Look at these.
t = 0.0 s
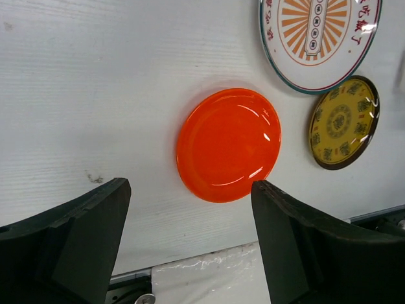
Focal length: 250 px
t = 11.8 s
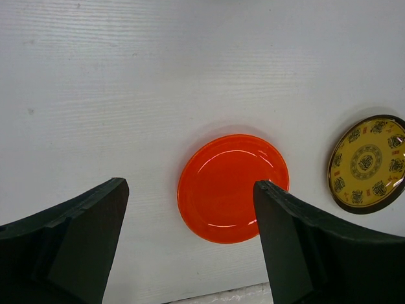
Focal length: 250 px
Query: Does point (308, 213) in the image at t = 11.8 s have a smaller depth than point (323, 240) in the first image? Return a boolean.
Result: False
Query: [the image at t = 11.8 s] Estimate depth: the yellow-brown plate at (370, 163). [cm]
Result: 37.5 cm.
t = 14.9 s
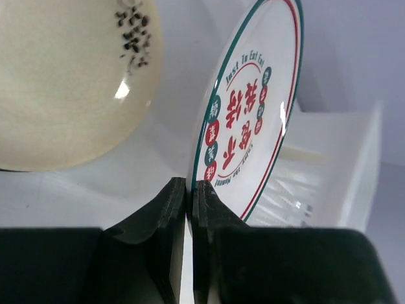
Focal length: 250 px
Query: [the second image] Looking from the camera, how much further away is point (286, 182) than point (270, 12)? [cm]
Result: 4.5 cm.
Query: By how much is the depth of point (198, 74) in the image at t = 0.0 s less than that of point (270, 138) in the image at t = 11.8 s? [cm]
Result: 4.6 cm.
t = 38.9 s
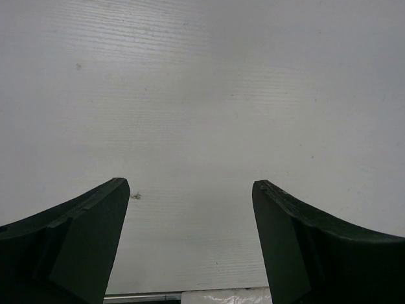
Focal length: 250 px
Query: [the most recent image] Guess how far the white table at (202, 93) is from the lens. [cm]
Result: 29.7 cm.
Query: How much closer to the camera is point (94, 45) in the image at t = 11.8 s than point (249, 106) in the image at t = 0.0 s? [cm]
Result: 5.2 cm.
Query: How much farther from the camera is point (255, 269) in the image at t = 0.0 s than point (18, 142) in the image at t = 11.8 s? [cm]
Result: 16.2 cm.
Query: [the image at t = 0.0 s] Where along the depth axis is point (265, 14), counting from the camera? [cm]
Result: 28.6 cm.
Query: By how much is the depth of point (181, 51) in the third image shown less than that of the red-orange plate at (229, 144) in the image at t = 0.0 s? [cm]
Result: 8.3 cm.
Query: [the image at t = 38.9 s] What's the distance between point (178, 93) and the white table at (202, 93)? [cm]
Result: 2.8 cm.
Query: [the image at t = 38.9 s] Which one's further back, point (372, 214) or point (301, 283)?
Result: Point (372, 214).
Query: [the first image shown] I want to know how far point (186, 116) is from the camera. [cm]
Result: 29.9 cm.
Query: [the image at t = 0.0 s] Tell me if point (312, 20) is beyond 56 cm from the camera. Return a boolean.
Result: False
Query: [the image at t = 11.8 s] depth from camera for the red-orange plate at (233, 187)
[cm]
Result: 33.2 cm.
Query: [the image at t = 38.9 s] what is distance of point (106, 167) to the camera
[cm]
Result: 29.7 cm.
